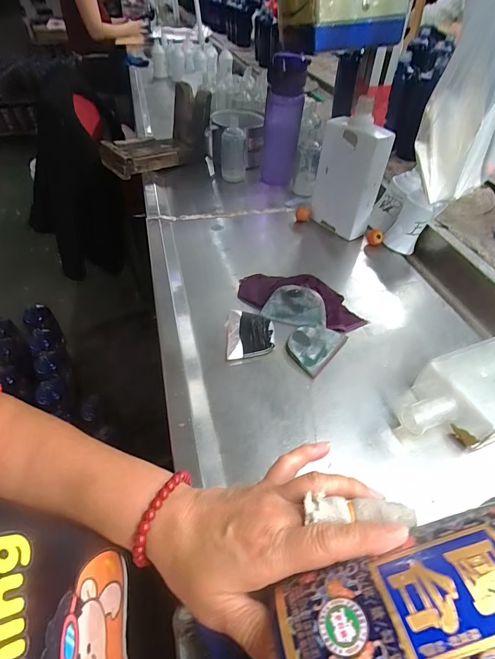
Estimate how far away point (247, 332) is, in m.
0.450
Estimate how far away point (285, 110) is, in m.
0.690
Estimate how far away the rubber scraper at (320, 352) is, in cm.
44.3
